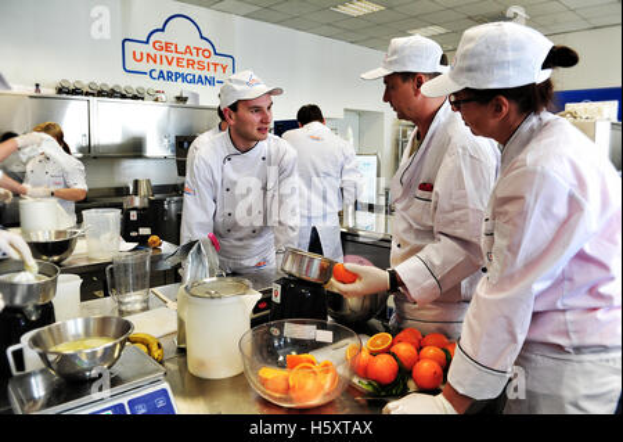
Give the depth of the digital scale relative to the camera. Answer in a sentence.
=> From where the picture was taken, the digital scale is about 1.28 metres away.
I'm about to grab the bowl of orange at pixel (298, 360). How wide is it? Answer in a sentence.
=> To fit around the bowl of orange at pixel (298, 360), the fingers should spread 0.24 metres.
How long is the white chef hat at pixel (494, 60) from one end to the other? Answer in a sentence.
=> The longest measurement of the white chef hat at pixel (494, 60) is around 0.28 metres.
